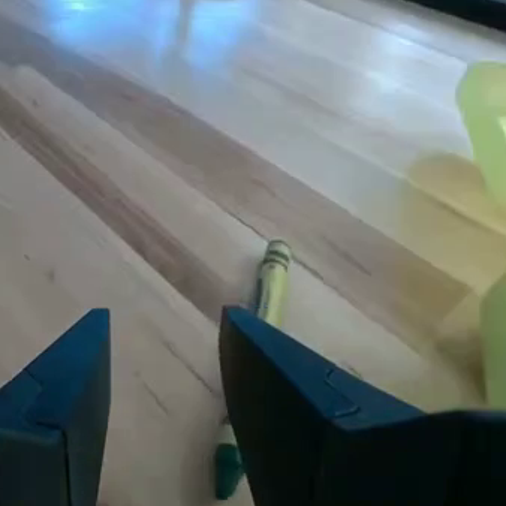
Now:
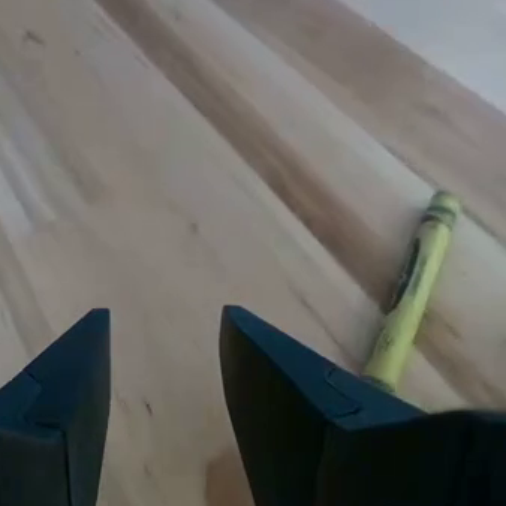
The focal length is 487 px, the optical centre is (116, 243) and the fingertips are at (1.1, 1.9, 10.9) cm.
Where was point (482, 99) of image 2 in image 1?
[297, 179]
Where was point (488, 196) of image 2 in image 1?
[309, 247]
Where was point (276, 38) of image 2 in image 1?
[125, 124]
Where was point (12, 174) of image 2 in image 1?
out of view
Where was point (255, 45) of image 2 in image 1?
[107, 129]
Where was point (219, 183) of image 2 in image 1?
[75, 236]
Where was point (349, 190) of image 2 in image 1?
[196, 242]
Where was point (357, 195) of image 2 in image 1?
[203, 245]
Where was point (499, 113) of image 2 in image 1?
[308, 187]
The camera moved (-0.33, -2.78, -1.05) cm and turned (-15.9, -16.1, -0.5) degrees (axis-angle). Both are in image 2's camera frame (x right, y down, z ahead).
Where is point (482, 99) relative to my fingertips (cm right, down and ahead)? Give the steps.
In image 1: (297, 179)
Lens distortion: small
Corrected for the turn = (297, 179) rotated by (15.9, 16.1, 0.5) degrees = (505, 9)
Disparity in y = 9 − 99 = -90 px
Pixels from centre = 9 − 243 = -234 px
Depth = (focal length × move down − pixels from centre × move ahead) ÷ disparity = (487 × (-2.78) − (-234) × (-1.05)) ÷ (-90) = (-1353.86 − 245.7) ÷ (-90) = -1599.56 ÷ (-90) = 17.8 cm
Right of the camera ≈ 13.6 cm
Down from the camera ≈ -5.3 cm
From the fingertips = (right, down, depth) − fingertips = (13.6, -5.3, 17.8) − (1.1, 1.9, 10.9) = (12.5, -7.2, 6.9) cm
Between the fingers? no
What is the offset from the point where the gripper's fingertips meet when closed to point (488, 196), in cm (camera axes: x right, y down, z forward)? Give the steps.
In image 1: (309, 247)
Lens distortion: small
Corrected for the turn = (309, 247) rotated by (15.9, 16.1, 0.5) degrees = (507, 98)
Disparity in y = 98 − 196 = -98 px
Pixels from centre = 98 − 243 = -145 px
Depth = (focal length × move down − pixels from centre × move ahead) ÷ disparity = (487 × (-2.78) − (-145) × (-1.05)) ÷ (-98) = (-1353.86 − 152.25) ÷ (-98) = -1506.11 ÷ (-98) = 15.4 cm
Right of the camera ≈ 12.0 cm
Down from the camera ≈ -1.5 cm
From the fingertips = (right, down, depth) − fingertips = (12.0, -1.5, 15.4) − (1.1, 1.9, 10.9) = (10.9, -3.4, 4.5) cm
Between the fingers? no
